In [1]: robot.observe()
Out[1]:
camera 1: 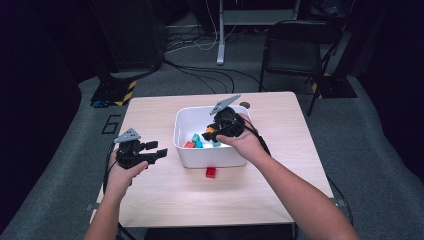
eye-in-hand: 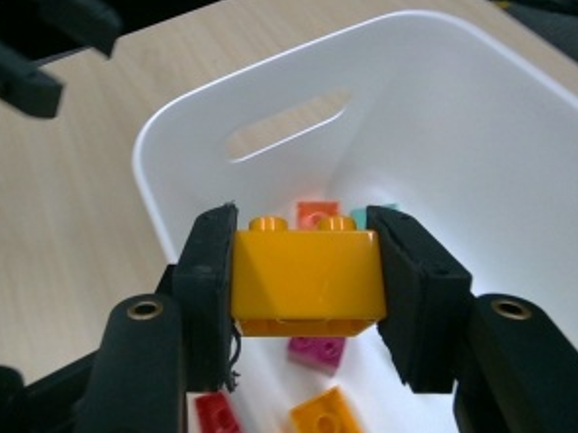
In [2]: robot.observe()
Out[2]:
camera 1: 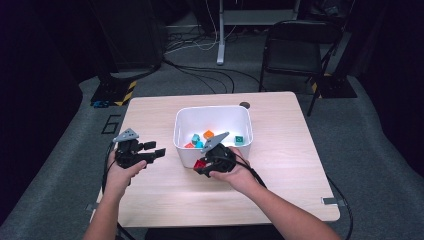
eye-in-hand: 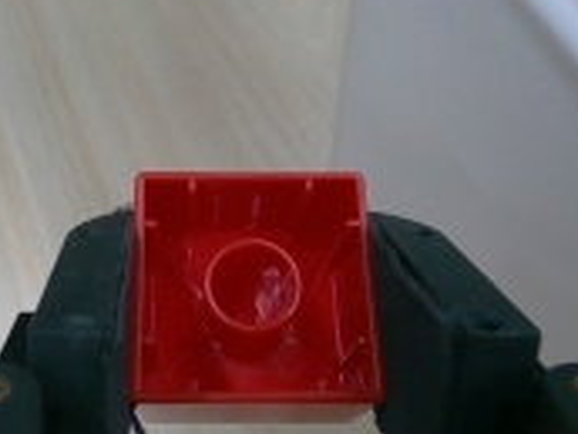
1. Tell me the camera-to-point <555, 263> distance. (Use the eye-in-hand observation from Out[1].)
approximately 0.235 metres
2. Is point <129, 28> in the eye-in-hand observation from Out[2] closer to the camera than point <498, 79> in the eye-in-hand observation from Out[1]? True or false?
false
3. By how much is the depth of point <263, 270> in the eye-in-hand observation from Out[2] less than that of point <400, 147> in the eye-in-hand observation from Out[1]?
0.197 metres
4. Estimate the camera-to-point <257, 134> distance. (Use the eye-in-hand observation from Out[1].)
approximately 0.374 metres
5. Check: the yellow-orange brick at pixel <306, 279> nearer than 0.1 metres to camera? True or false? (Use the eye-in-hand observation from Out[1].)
true
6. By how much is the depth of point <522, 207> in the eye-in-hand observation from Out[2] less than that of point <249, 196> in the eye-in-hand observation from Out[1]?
0.156 metres
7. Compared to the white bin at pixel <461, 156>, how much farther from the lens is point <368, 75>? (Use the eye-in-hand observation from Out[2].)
approximately 0.030 metres
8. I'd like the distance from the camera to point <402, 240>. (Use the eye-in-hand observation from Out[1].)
approximately 0.082 metres
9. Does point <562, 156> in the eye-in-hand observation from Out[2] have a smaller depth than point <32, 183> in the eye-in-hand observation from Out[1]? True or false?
true
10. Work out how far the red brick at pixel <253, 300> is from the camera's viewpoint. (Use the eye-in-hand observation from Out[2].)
approximately 0.094 metres
